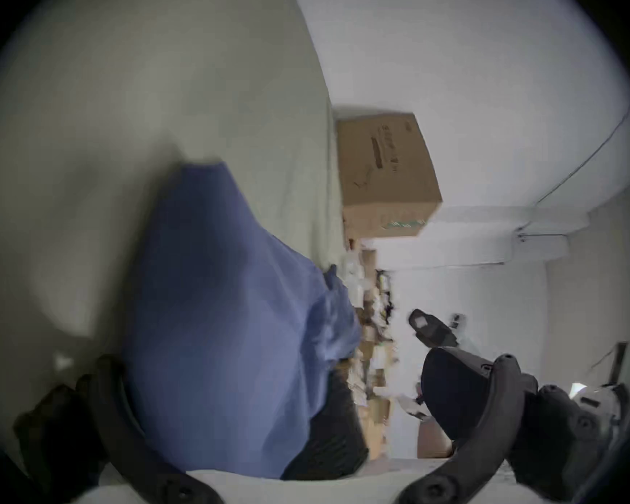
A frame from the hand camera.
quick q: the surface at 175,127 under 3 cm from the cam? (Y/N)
N.
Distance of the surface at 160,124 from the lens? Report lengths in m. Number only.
0.059
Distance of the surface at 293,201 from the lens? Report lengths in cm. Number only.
23.0
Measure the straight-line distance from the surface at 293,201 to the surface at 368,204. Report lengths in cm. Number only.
72.9
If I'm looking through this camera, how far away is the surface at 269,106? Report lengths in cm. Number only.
16.6
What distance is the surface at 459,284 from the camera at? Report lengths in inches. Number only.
116.6
